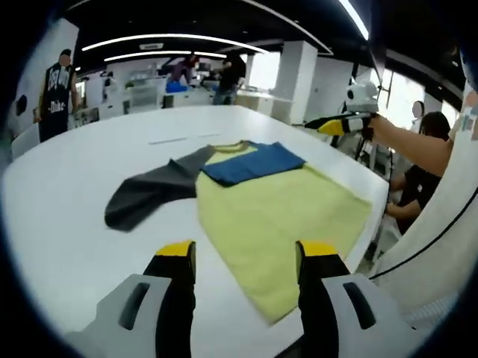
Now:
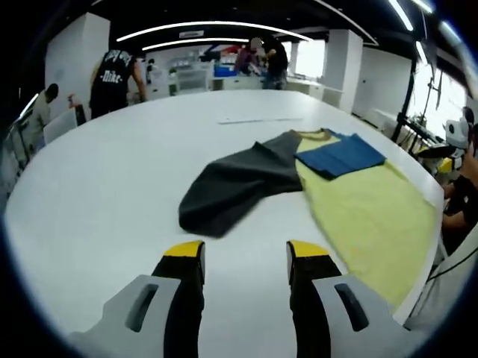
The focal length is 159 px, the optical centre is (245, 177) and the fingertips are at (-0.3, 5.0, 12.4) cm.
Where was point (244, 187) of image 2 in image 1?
[146, 195]
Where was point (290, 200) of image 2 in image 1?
[185, 205]
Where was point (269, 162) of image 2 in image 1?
[175, 175]
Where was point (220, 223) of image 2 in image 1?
[129, 221]
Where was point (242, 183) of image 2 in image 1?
[145, 193]
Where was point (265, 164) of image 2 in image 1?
[170, 177]
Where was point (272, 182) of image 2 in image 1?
[171, 191]
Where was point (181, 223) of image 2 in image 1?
[107, 221]
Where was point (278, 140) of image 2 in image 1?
[192, 155]
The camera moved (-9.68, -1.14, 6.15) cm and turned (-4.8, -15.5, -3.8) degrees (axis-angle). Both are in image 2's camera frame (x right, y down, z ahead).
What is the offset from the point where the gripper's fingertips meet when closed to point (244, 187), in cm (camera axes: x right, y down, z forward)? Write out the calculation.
Same point in image 1: (146, 195)
Lens distortion: too large to triangulate
Depth ≈ 20.2 cm
Right of the camera = (x - centre x) × depth / focal length = (244 - 245) × 20.2 / 159 = -0.1 cm
Down from the camera = (y - centre y) × depth / focal length = (187 - 177) × 20.2 / 159 = 1.3 cm
From the fingertips = (right, down, depth) - fingertips = (-0.1, 1.3, 20.2) - (-0.3, 5.0, 12.4) = (0.2, -3.7, 7.8) cm
Would closing now pinch that exact spot? no
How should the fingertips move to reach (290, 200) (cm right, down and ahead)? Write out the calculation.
Same point in image 1: (185, 205)
Lens distortion: too large to triangulate
Depth ≈ 21.6 cm
Right of the camera ≈ 6.3 cm
Down from the camera ≈ 3.2 cm
From the fingertips = (right, down, depth) - fingertips = (6.3, 3.2, 21.6) - (-0.3, 5.0, 12.4) = (6.6, -1.8, 9.2) cm
Would closing now pinch that exact spot? no
